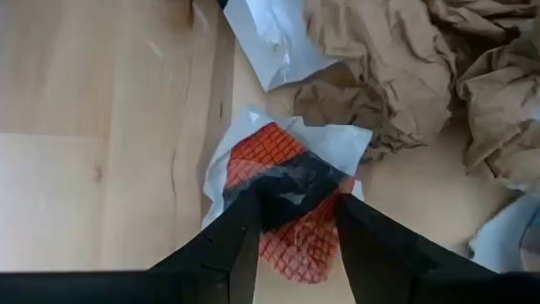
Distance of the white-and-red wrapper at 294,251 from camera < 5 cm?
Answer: Nope
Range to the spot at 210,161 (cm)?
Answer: That's 11.5 cm.
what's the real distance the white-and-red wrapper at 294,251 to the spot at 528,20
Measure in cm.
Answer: 10.5 cm or so.
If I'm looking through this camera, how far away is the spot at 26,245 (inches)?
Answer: Depth: 4.4 in.
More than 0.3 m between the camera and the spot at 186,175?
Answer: Nope
